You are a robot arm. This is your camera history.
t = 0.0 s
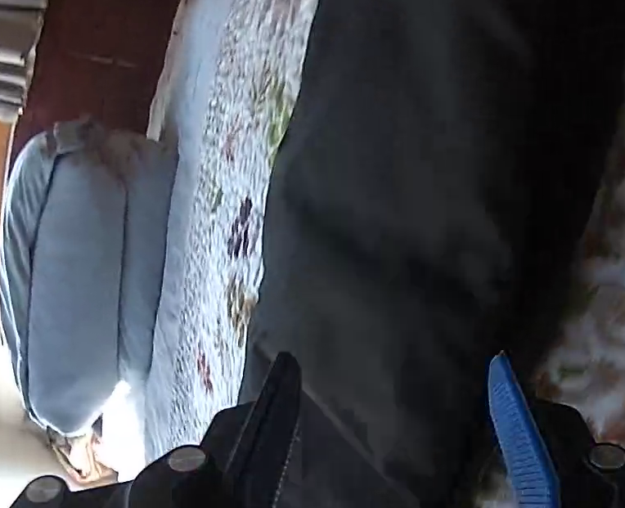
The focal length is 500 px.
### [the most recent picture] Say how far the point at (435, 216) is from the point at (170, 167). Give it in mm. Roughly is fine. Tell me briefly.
~996 millimetres

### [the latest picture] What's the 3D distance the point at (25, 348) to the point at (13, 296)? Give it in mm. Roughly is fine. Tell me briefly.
approx 134 millimetres

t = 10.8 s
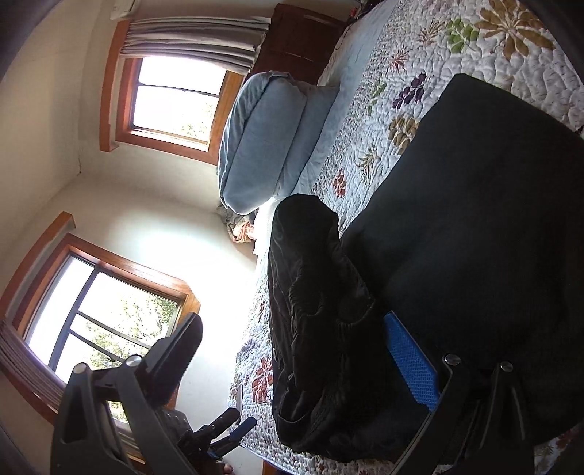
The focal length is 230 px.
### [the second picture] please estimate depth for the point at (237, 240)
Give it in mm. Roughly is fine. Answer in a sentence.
The point at (237, 240) sits about 2331 millimetres away.

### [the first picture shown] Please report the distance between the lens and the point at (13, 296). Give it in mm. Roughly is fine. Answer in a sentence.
I'd say 1122 millimetres.

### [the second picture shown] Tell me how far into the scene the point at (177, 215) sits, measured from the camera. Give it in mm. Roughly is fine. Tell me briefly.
Maybe 2301 millimetres.

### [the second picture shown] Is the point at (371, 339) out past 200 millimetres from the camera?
Nope.

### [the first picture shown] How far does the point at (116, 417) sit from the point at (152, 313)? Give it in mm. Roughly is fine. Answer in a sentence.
My estimate is 594 millimetres.

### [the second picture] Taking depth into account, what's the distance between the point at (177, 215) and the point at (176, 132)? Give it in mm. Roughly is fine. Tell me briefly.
About 943 millimetres.

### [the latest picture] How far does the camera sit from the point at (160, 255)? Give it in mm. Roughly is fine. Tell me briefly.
Approximately 1876 millimetres.

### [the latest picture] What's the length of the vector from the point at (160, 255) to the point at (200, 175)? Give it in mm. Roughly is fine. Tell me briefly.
977 millimetres or so.

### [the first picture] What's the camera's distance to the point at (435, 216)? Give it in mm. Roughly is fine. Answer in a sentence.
It's about 167 millimetres away.

